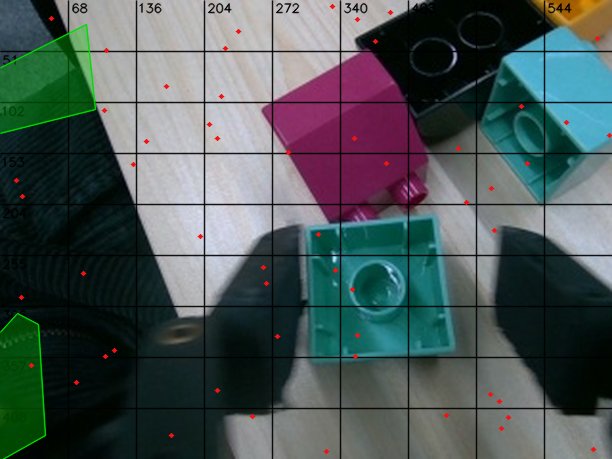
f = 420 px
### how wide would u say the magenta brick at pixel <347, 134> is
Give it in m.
0.030

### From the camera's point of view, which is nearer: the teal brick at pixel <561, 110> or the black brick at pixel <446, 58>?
teal brick

